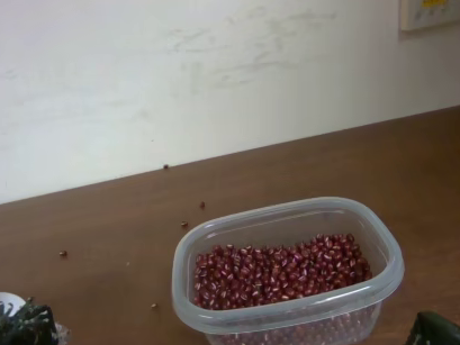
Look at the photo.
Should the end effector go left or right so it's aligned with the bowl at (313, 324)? right
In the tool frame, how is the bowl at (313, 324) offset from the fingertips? 51 mm right / 110 mm down / 114 mm forward
